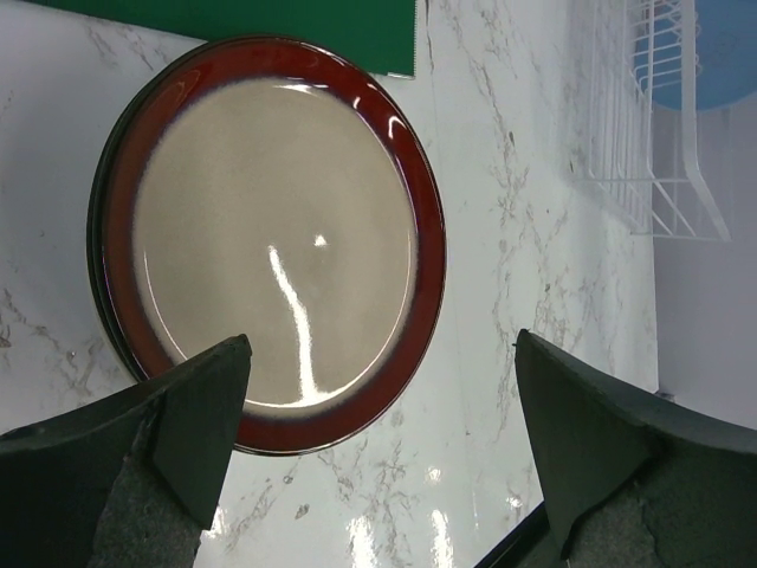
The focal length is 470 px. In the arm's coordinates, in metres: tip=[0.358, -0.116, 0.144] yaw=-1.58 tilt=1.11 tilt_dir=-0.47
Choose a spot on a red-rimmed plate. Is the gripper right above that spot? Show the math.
Red-rimmed plate: pixel (272, 236)
Going straight down, the gripper lands at: (216, 330)
Offset right in the image ≈ 0.015 m
Offset up in the image ≈ 0.049 m
Image right, in the arm's axes = (cos(yaw), sin(yaw)) = (cos(-1.58), sin(-1.58)) = (-0.009, -1.000)
Image up, in the arm's axes = (-sin(yaw), cos(yaw)) = (1.000, -0.009)
Move = offset right × image right + offset up × image up = 0.015 × (-0.009, -1.000) + 0.049 × (1.000, -0.009) = (0.049, -0.015) m
Goal = tip + move = (0.358, -0.116) + (0.049, -0.015) = (0.407, -0.131) m
Length of the move = √(0.049² + (-0.015)²) = 0.051 m
Lined up (within 0.02 m)? 0.051 ≥ 0.02, so no
